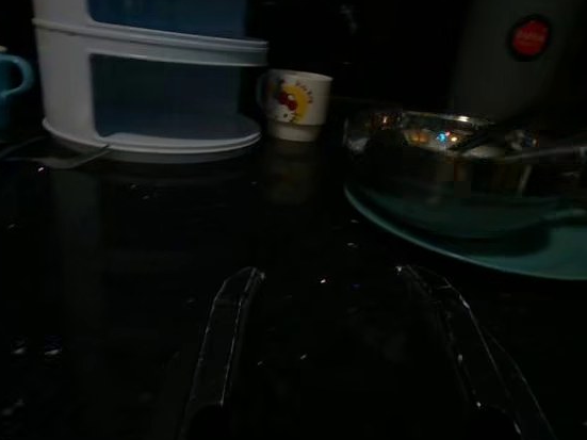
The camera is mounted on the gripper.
distance camera the surface at <95, 168>
Roughly is fine.
Answer:
About 39 cm
Find which of the surface at <208, 250> and the surface at <427, 281> lies farther from the camera.
Answer:
The surface at <208, 250>
I'd like to know the distance between the surface at <427, 281> and the surface at <332, 249>. Roughly is fine.
Answer:
About 20 cm
the surface at <124, 340> or the surface at <99, 390> nearer to camera
Answer:
The surface at <99, 390>
Does the surface at <321, 103> or the surface at <332, 249> sit farther from the camera?
Answer:
The surface at <321, 103>
what's the real distance the surface at <124, 340> to the surface at <321, 103>
Roughly is fine.
Answer:
About 42 cm
